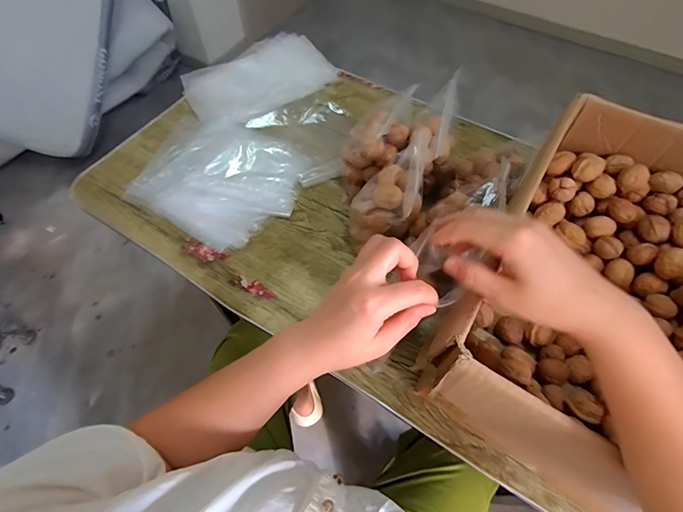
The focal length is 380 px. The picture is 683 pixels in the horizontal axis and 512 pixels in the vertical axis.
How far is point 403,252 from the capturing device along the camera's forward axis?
0.322 meters

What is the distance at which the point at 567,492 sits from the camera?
41.7 cm

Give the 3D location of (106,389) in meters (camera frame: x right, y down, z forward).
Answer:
(-0.771, 0.440, 1.252)

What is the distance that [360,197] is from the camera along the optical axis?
0.547 meters

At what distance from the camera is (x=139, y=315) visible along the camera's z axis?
138.4 centimetres

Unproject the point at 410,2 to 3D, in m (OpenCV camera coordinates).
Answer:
(0.379, -1.399, 2.100)

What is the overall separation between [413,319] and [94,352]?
1404 mm

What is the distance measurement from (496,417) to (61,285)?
5.475 feet

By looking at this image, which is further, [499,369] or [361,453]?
[361,453]

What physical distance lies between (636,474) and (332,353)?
22.5cm

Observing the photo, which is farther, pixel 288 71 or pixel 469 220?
pixel 288 71

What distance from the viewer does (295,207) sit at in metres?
0.627

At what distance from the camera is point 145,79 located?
182.3 cm

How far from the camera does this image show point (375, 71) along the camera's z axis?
218.6 centimetres

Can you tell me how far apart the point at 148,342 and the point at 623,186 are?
134.8cm

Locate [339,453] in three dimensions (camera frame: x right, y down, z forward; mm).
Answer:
(-6, 589, 1136)

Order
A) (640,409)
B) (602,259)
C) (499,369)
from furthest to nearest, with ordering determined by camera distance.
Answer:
(602,259)
(499,369)
(640,409)

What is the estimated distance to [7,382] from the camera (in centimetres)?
128.1

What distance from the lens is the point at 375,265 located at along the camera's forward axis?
319 mm

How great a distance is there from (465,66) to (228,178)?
2101mm

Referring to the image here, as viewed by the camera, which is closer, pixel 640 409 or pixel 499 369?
pixel 640 409

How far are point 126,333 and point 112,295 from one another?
0.170 meters

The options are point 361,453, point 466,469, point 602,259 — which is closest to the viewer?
point 602,259
